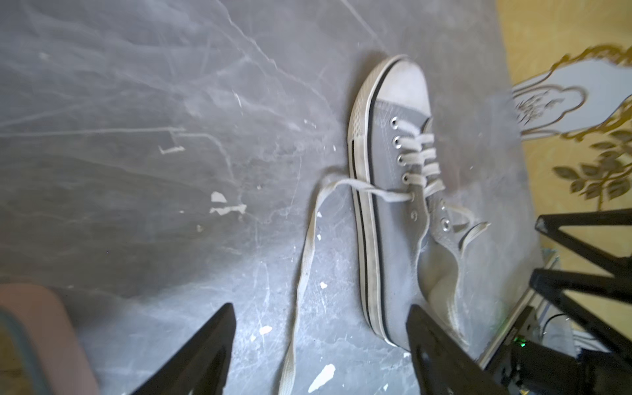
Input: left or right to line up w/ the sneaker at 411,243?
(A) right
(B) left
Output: (A)
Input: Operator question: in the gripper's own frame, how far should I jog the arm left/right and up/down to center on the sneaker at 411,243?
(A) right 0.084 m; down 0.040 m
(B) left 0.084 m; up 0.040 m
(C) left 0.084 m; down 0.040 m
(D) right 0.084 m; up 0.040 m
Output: (A)
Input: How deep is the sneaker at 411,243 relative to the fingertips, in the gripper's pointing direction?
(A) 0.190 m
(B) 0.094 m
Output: (B)
